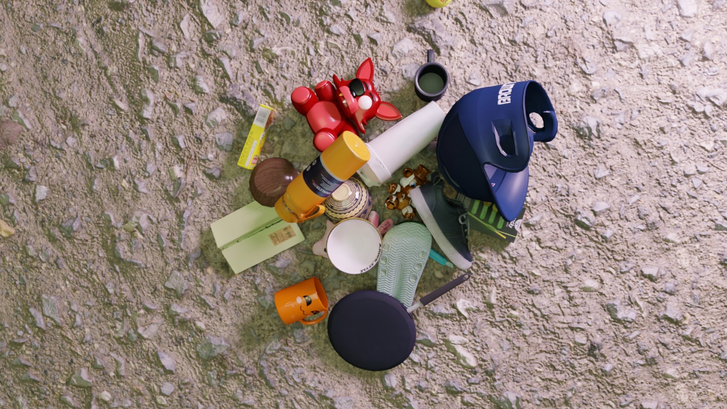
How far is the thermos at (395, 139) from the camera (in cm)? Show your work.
Edges: (360, 177), (440, 107)
True size across the view: about 22.8 cm
Apparent size = sqrt((440 - 360)^2 + (177 - 107)^2) = 106 px
Focal length: about 520 px
Distance = focal length * true size / apparent size = 520 * 22.8 / 106 = 111.8 cm
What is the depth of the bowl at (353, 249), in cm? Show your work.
Edges: (353, 217), (353, 274)
True size across the view: about 12.0 cm
Apparent size = 274 - 217 = 57 px
Distance = focal length * true size / apparent size = 520 * 12.0 / 57 = 109.5 cm
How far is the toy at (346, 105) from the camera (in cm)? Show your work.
Edges: (313, 146), (398, 109)
True size across the view: about 19.8 cm
Apparent size = sqrt((398 - 313)^2 + (146 - 109)^2) = 93 px
Distance = focal length * true size / apparent size = 520 * 19.8 / 93 = 110.7 cm
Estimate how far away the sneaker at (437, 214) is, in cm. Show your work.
Edges: (416, 187), (470, 267)
True size across the view: about 20.2 cm
Apparent size = sqrt((470 - 416)^2 + (267 - 187)^2) = 97 px
Distance = focal length * true size / apparent size = 520 * 20.2 / 97 = 108.3 cm
